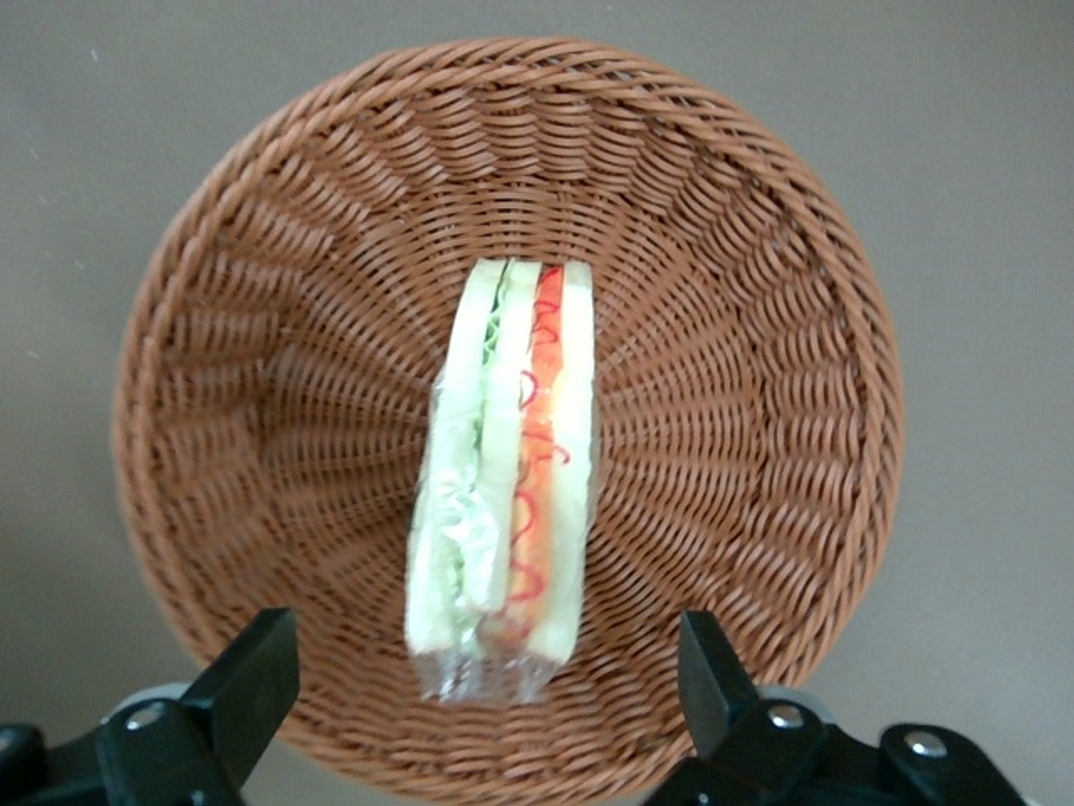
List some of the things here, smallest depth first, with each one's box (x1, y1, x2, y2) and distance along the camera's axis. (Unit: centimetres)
plastic wrapped sandwich: [406, 260, 597, 702]; 19.0 cm
brown wicker basket: [114, 39, 901, 804]; 27.1 cm

